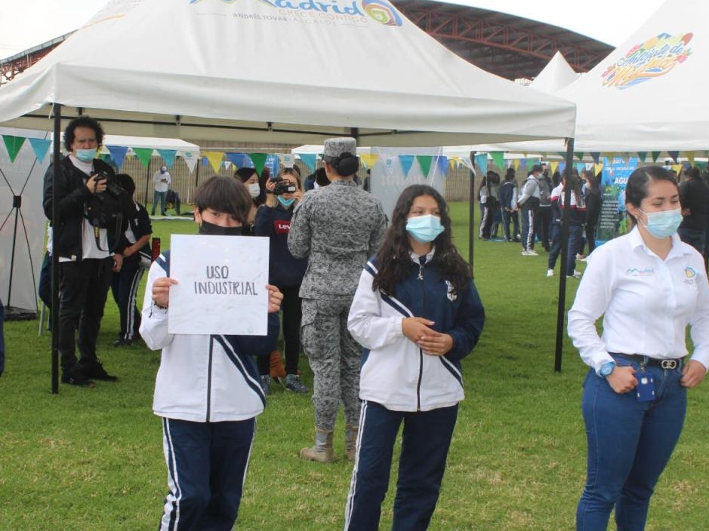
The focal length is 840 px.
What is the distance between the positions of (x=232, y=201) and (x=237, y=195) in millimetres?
34

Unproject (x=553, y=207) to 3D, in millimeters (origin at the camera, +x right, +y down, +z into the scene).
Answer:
(4282, -1260, 18087)

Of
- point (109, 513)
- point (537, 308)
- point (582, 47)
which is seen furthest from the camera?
point (582, 47)

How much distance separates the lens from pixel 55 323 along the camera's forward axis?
596 centimetres

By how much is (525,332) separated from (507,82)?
11.1 feet

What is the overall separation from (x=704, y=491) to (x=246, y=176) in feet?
15.7

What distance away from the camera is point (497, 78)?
7195mm

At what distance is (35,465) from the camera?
4.78 meters

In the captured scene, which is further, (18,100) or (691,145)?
(691,145)

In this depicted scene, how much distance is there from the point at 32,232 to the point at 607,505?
7.46 meters

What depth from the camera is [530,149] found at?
1028 centimetres

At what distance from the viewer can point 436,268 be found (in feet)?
11.1

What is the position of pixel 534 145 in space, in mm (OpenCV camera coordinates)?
(2161, -1450, 10111)

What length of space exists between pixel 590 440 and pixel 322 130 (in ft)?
21.5

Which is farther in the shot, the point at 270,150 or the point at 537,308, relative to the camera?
the point at 270,150

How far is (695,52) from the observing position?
8791 millimetres

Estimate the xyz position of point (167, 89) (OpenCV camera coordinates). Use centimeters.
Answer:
(-129, -122, 575)

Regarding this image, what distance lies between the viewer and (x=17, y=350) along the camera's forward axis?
7.81 meters

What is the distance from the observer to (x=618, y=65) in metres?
9.82

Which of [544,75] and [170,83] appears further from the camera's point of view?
[544,75]

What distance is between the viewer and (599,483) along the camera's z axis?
3.18 metres

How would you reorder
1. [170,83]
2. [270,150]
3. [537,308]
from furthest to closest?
[270,150]
[537,308]
[170,83]

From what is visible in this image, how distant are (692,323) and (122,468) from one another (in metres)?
3.15
